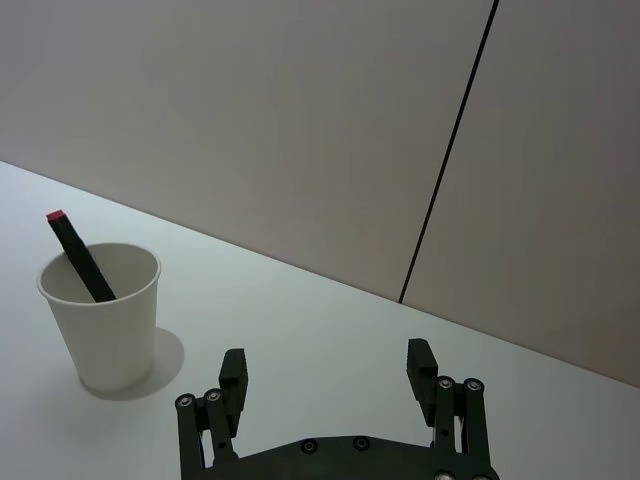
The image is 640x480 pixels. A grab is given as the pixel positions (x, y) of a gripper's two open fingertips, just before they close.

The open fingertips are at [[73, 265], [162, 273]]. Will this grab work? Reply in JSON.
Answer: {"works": false, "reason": "finger_hits_object"}

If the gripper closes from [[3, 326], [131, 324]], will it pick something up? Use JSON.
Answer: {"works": false, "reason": "finger_hits_object"}

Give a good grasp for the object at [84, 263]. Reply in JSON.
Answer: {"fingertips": [[36, 320], [157, 320]]}

